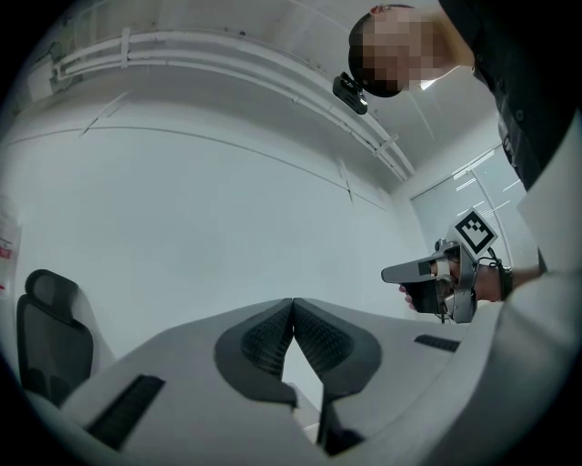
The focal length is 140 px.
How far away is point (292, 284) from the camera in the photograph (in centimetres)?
66.7

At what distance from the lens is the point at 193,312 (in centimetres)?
42.0

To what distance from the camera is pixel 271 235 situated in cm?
71.0

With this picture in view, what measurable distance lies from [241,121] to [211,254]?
1.103 meters

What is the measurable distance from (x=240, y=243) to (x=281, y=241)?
215 mm

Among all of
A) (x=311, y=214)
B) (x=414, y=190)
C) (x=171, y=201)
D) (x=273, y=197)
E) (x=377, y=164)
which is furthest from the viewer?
(x=377, y=164)

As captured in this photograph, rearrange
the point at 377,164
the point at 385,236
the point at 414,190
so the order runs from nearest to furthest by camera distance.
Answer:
the point at 385,236 < the point at 414,190 < the point at 377,164

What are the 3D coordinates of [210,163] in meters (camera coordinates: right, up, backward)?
(-0.466, 0.400, -0.671)

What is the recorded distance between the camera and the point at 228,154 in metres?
0.752

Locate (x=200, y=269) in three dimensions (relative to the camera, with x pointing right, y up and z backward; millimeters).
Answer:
(-373, -151, -492)

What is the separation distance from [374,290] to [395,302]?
0.425 meters

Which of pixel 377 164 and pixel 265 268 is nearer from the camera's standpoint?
pixel 265 268

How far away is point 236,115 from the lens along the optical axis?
935 millimetres

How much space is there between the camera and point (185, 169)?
1.928 feet

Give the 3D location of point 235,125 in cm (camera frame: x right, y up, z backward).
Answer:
(-44.2, 85.7, -88.0)

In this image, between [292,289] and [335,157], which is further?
[335,157]

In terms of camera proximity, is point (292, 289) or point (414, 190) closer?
point (292, 289)

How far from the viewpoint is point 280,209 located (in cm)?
79.8

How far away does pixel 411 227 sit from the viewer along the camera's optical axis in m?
1.703

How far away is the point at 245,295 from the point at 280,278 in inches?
7.36

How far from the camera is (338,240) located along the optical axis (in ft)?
3.131

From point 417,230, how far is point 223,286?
2433 mm

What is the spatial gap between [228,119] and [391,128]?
2.514m
